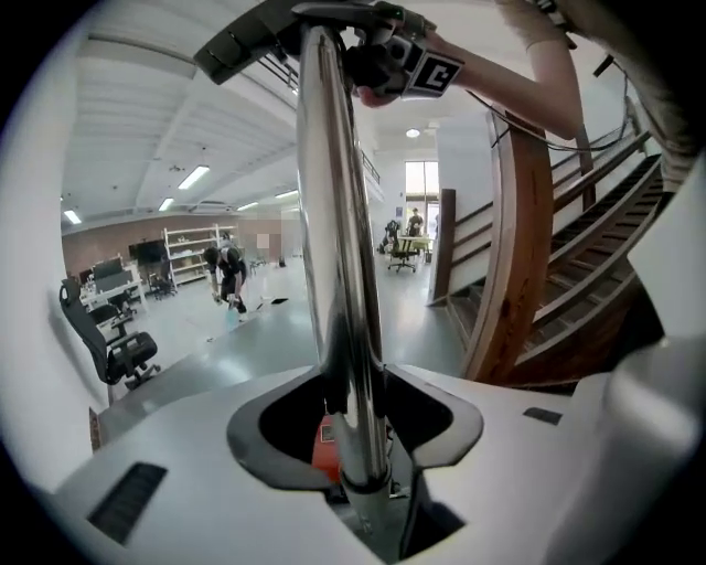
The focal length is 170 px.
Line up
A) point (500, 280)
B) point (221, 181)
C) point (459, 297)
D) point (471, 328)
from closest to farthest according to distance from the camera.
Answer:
point (500, 280) < point (471, 328) < point (459, 297) < point (221, 181)

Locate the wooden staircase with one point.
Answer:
(516,222)

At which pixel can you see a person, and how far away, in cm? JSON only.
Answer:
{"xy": [230, 277], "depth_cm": 188.6}

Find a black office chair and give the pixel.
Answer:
(111, 342)

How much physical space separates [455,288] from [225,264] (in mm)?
2797

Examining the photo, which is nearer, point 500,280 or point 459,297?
point 500,280

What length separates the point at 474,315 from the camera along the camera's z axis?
1235 mm

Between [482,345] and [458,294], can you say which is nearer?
[482,345]

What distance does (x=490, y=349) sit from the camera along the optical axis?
0.474 meters

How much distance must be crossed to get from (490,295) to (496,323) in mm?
112

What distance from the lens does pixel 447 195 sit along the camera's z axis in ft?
4.855

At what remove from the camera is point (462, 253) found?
1614 millimetres

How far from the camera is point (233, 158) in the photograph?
2.403 metres

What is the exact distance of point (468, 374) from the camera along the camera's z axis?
590 millimetres

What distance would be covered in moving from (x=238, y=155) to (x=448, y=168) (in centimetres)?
357.3

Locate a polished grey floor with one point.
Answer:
(210, 342)

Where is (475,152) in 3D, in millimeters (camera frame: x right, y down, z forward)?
(1298, -1387, 1245)

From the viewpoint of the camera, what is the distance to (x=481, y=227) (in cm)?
146.0

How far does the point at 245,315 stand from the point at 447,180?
3.184 meters

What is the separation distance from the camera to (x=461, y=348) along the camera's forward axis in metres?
1.058

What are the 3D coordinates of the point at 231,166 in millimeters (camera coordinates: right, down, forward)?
(-2634, -2549, 2667)
